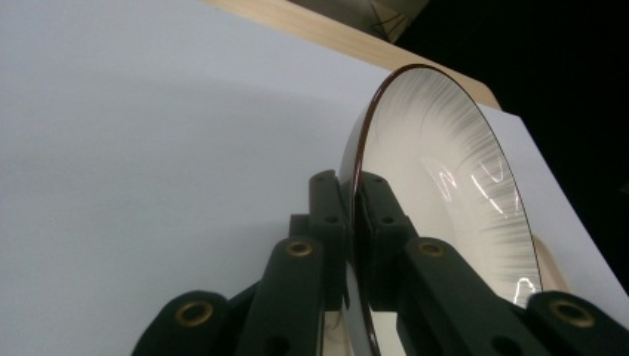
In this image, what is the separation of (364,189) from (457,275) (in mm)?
39

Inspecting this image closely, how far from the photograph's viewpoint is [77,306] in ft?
0.488

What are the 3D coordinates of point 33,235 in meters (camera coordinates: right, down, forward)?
(-0.136, 0.028, 0.155)

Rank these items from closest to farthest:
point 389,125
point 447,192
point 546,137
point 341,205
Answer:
point 341,205, point 389,125, point 447,192, point 546,137

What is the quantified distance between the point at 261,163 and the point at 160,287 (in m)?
0.111

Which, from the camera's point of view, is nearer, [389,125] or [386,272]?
[386,272]

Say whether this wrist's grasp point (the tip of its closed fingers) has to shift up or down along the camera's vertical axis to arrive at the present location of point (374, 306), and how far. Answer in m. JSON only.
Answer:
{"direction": "down", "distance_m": 0.025}

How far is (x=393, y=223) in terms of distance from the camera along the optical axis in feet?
0.247

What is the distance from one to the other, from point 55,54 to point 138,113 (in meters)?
0.060

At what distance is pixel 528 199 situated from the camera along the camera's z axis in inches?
18.66

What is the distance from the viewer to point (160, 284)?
0.172 metres

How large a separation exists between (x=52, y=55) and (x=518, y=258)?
1.050 feet

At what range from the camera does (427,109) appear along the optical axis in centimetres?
18.2

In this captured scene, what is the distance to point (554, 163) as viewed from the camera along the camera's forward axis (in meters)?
1.036

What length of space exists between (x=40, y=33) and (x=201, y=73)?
10.0 centimetres

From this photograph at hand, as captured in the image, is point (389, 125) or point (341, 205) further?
point (389, 125)

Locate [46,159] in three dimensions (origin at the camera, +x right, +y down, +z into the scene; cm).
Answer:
(-14.5, -1.0, 17.3)

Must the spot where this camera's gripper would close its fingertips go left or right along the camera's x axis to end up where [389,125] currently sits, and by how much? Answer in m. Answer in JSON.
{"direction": "right", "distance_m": 0.030}

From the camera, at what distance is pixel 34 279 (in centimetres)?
14.6

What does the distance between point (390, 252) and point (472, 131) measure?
154mm

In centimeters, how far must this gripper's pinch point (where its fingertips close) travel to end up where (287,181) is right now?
14.3

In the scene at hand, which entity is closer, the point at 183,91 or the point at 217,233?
the point at 217,233

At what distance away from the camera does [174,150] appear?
214 millimetres

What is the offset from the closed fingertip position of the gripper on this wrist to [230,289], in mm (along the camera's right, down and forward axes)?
(-60, 60, 77)

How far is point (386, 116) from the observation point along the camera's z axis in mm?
169

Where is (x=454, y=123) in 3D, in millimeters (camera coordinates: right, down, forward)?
(85, -32, 193)

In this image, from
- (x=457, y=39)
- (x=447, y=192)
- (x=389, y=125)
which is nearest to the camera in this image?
(x=389, y=125)
